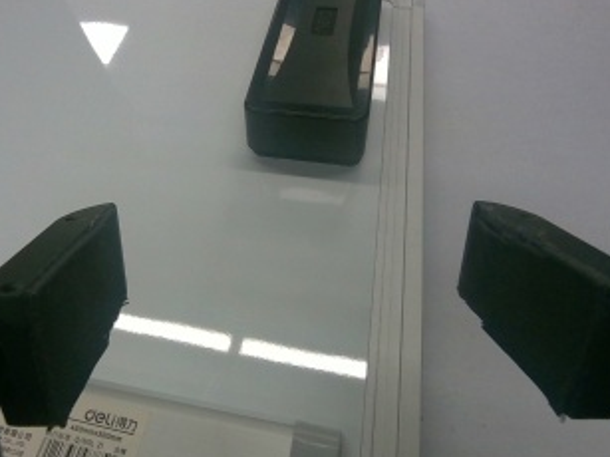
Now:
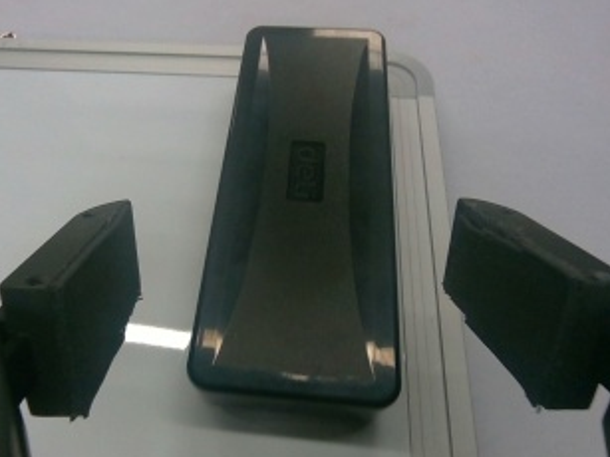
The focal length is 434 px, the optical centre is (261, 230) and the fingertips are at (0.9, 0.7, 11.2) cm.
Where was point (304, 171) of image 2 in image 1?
[323, 21]
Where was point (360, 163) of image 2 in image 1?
[359, 27]
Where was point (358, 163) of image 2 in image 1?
[357, 25]
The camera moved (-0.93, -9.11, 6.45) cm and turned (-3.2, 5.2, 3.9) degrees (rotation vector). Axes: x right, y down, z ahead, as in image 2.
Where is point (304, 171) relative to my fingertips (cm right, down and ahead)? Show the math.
Match in image 1: (323, 21)
Lens distortion: small
Corrected for the turn = (323, 21) rotated by (3.2, -5.2, -3.9) degrees = (269, -11)
Disparity in y = -11 - 171 = -182 px
Pixels from centre = -11 - 230 = -241 px
Depth = (focal length * move down - pixels from centre * move ahead) / disparity = (434 * (-9.11) - (-241) * 6.45) / (-182) = (-3953.74 - (-1554.45)) / (-182) = -2399.29 / (-182) = 13.2 cm
Right of the camera = (x - centre x) * depth / focal length = (304 - 261) * 13.2 / 434 = 1.3 cm
Down from the camera = (y - centre y) * depth / focal length = (171 - 230) * 13.2 / 434 = -1.8 cm
Offset = (right, down, depth) - fingertips = (1.3, -1.8, 13.2) - (0.9, 0.7, 11.2) = (0.4, -2.5, 2.0) cm
Between the fingers? no
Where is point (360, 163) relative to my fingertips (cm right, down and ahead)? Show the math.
Match in image 1: (359, 27)
Lens distortion: small
Corrected for the turn = (359, 27) rotated by (3.2, -5.2, -3.9) degrees = (306, -5)
Disparity in y = -5 - 163 = -168 px
Pixels from centre = -5 - 230 = -235 px
Depth = (focal length * move down - pixels from centre * move ahead) / disparity = (434 * (-9.11) - (-235) * 6.45) / (-168) = (-3953.74 - (-1515.75)) / (-168) = -2437.99 / (-168) = 14.5 cm
Right of the camera = (x - centre x) * depth / focal length = (360 - 261) * 14.5 / 434 = 3.3 cm
Down from the camera = (y - centre y) * depth / focal length = (163 - 230) * 14.5 / 434 = -2.2 cm
Offset = (right, down, depth) - fingertips = (3.3, -2.2, 14.5) - (0.9, 0.7, 11.2) = (2.4, -2.9, 3.3) cm
Between the fingers? no
